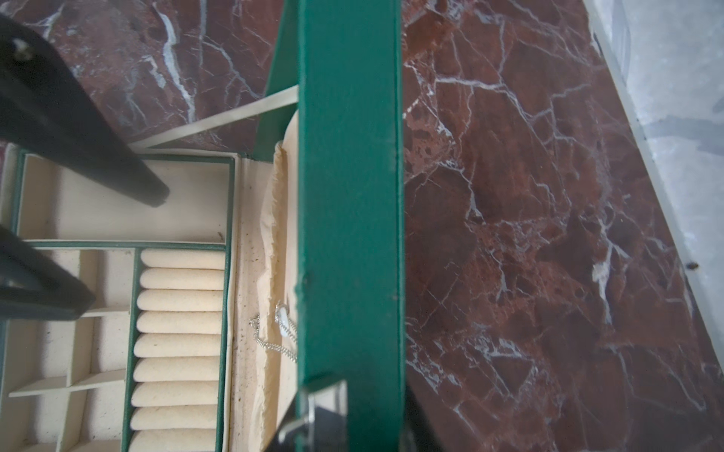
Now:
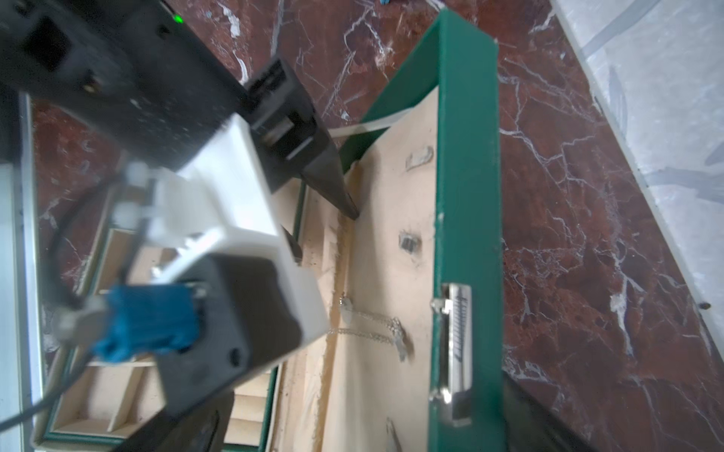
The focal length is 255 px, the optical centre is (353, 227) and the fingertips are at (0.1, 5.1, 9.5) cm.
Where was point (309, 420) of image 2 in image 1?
[257, 430]
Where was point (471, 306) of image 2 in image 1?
[346, 399]
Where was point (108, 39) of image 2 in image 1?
out of view
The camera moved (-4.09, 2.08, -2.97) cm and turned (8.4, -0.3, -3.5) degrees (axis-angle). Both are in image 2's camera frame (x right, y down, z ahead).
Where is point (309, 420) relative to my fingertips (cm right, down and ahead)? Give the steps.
Match in image 1: (257, 430)
Lens distortion: small
Without the rotation = (257, 430) rotated by (-8.4, 0.3, 3.5) degrees = (230, 491)
Shift in x = 230 - 309 = -79 px
Pixels from centre = 230 - 353 = -123 px
Depth = (focal length * move right - pixels from centre * move ahead) / shift = (255 * (-4.09) - (-123) * (-2.97)) / (-79) = (-1042.95 - 365.31) / (-79) = -1408.26 / (-79) = 17.8 cm
Right of the camera ≈ -3.1 cm
Down from the camera ≈ 12.6 cm
From the fingertips = (right, down, depth) - fingertips = (-3.1, 12.6, 17.8) - (0.1, 5.1, 9.5) = (-3.2, 7.5, 8.3) cm
Would the fingertips close on that exact spot? no
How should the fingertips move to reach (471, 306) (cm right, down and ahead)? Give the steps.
Match in image 1: (346, 399)
Lens distortion: small
Without the rotation = (346, 399) rotated by (-8.4, 0.3, 3.5) degrees = (334, 459)
Shift in y = 459 - 306 = 153 px
Pixels from centre = 459 - 227 = 232 px
Depth = (focal length * move down - pixels from centre * move ahead) / shift = (255 * 2.08 - 232 * (-2.97)) / 153 = (530.4 - (-689.04)) / 153 = 1219.44 / 153 = 8.0 cm
Right of the camera ≈ 3.7 cm
Down from the camera ≈ 2.3 cm
From the fingertips = (right, down, depth) - fingertips = (3.7, 2.3, 8.0) - (0.1, 5.1, 9.5) = (3.6, -2.8, -1.5) cm
Would the fingertips close on that exact spot? no
